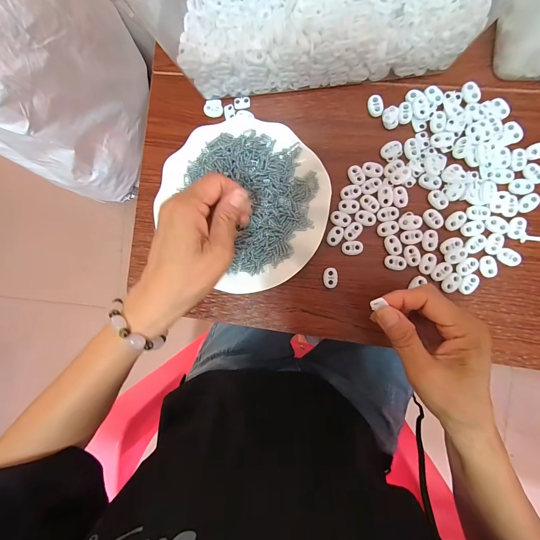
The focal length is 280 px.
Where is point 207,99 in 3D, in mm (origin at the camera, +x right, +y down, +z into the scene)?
(-73, -200, 323)

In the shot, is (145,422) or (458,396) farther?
(145,422)

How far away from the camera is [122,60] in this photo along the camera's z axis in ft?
1.592

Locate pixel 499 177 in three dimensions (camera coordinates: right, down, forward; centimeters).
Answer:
(23.8, -9.5, 28.5)

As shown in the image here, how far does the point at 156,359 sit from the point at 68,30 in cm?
68.9

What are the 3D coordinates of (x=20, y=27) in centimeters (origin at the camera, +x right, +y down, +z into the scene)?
(-29.5, -28.7, 32.5)

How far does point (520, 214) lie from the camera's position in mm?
288

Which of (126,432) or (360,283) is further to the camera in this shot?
(126,432)

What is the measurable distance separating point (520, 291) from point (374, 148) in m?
0.219

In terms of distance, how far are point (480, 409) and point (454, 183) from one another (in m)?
0.217

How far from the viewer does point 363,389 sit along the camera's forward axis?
1.352ft

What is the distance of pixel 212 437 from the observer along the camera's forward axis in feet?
1.206

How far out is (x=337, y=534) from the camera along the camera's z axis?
336mm

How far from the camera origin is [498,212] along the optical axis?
287mm

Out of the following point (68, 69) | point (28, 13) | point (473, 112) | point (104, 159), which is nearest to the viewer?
point (473, 112)

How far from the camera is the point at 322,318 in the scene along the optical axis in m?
0.313

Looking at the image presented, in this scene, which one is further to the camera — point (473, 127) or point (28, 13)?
point (28, 13)

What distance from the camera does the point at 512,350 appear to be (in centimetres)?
29.2

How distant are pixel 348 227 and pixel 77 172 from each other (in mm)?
575

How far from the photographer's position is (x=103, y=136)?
56.8 cm

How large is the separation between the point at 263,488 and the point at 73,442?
234 mm

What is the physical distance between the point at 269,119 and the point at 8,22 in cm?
31.8

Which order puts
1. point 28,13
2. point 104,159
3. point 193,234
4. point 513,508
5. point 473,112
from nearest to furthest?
point 193,234 < point 513,508 < point 473,112 < point 28,13 < point 104,159
